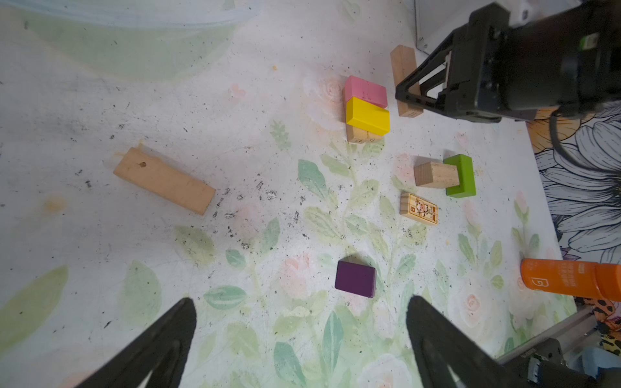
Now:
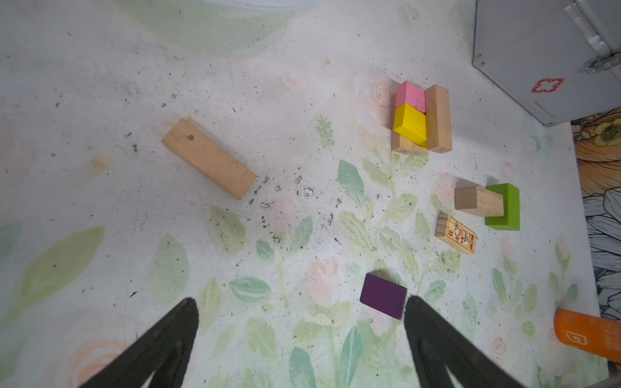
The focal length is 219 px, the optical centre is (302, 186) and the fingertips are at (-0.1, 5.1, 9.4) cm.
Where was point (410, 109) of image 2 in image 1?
[358, 101]
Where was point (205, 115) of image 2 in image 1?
[156, 139]
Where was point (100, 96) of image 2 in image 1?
[43, 140]
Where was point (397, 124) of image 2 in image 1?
[349, 117]
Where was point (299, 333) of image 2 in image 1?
[280, 329]
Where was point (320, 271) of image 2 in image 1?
[292, 267]
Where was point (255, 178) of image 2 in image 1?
[215, 192]
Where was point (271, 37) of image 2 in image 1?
[213, 53]
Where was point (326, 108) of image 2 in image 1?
[278, 113]
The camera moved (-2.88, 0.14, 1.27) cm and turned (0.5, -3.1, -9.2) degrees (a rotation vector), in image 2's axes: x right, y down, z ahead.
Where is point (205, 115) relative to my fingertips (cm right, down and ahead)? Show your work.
Same point in image 1: (156, 139)
Lens distortion: small
Corrected for the turn = (156, 139) rotated by (-0.5, 3.1, 9.2) degrees = (182, 121)
Disparity in x = 182 - 205 = -23 px
Pixels from centre = 182 - 302 = -120 px
Depth = (focal length * move right - pixels from centre * move ahead) / disparity = (219 * (-2.88) - (-120) * 1.27) / (-23) = (-630.72 - (-152.4)) / (-23) = -478.32 / (-23) = 20.8 cm
Right of the camera ≈ -9.3 cm
Down from the camera ≈ -6.3 cm
From the fingertips = (right, down, depth) - fingertips = (-9.3, -6.3, 20.8) - (-0.1, 5.1, 9.4) = (-9.2, -11.4, 11.4) cm
Between the fingers? no
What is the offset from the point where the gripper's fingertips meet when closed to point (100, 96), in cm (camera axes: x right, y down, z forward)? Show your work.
Same point in image 1: (43, 140)
Lens distortion: small
Corrected for the turn = (43, 140) rotated by (-0.5, 3.1, 9.2) degrees = (80, 107)
Disparity in x = 80 - 100 = -20 px
Pixels from centre = 80 - 302 = -222 px
Depth = (focal length * move right - pixels from centre * move ahead) / disparity = (219 * (-2.88) - (-222) * 1.27) / (-20) = (-630.72 - (-281.94)) / (-20) = -348.78 / (-20) = 17.4 cm
Right of the camera ≈ -16.1 cm
Down from the camera ≈ -6.7 cm
From the fingertips = (right, down, depth) - fingertips = (-16.1, -6.7, 17.4) - (-0.1, 5.1, 9.4) = (-16.0, -11.8, 8.0) cm
Between the fingers? no
